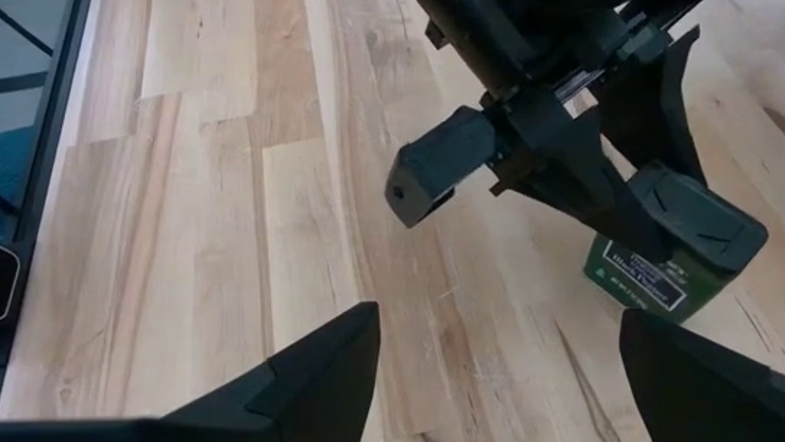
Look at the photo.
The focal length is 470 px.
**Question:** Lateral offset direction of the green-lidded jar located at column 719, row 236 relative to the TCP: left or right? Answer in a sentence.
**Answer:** Relative to my fingers, the green-lidded jar located at column 719, row 236 is on my right.

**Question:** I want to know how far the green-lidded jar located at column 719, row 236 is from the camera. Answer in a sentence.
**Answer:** The distance between the camera and the green-lidded jar located at column 719, row 236 comes out to 7.5in.

